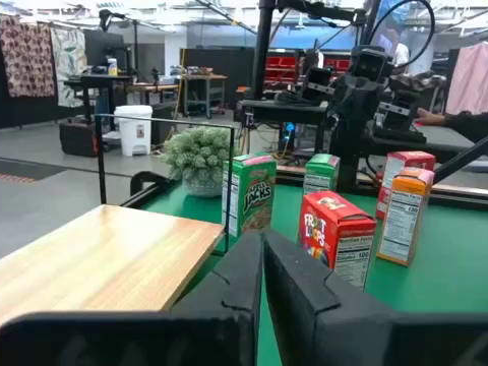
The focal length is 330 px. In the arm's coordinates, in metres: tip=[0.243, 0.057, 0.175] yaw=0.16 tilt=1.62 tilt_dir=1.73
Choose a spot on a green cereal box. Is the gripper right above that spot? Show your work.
Green cereal box: at (321, 176)
Spot straight below the gripper: below the picture
Error right in the picture ≈ 0.124 m
Error up in the picture ≈ 0.370 m
Picture right, in the arm's axes = (cos(yaw), sin(yaw)) = (cos(0.16), sin(0.16)) = (0.987, 0.159)
Picture up, in the arm's axes = (-sin(yaw), cos(yaw)) = (-0.159, 0.987)
Move = error right * picture right + error up * picture up = 0.124 * (0.987, 0.159) + 0.370 * (-0.159, 0.987) = (0.064, 0.385) m
Target = tip + move = (0.243, 0.057) + (0.064, 0.385) = (0.307, 0.442) m
Distance to move = sqrt(0.064^2 + 0.385^2) = 0.390 m
Lined up (within 0.02 m)? 0.390 >= 0.02, so no
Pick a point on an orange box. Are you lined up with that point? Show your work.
Orange box: at (414, 179)
Spot straight below the gripper: below the picture
Error right in the picture ≈ 0.222 m
Error up in the picture ≈ 0.301 m
Picture right, in the arm's axes = (cos(yaw), sin(yaw)) = (cos(0.16), sin(0.16)) = (0.987, 0.159)
Picture up, in the arm's axes = (-sin(yaw), cos(yaw)) = (-0.159, 0.987)
Move = error right * picture right + error up * picture up = 0.222 * (0.987, 0.159) + 0.301 * (-0.159, 0.987) = (0.171, 0.332) m
Target = tip + move = (0.243, 0.057) + (0.171, 0.332) = (0.414, 0.389) m
Distance to move = sqrt(0.171^2 + 0.332^2) = 0.373 m
Lined up (within 0.02 m)? 0.373 >= 0.02, so no
